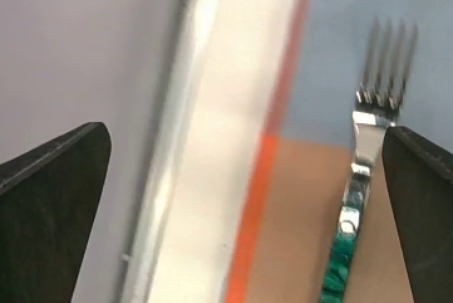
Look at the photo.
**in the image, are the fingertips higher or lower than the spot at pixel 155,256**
higher

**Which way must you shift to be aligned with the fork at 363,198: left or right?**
right

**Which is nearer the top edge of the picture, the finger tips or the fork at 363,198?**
the finger tips

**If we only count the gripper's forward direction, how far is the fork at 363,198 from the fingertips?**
~4 centimetres

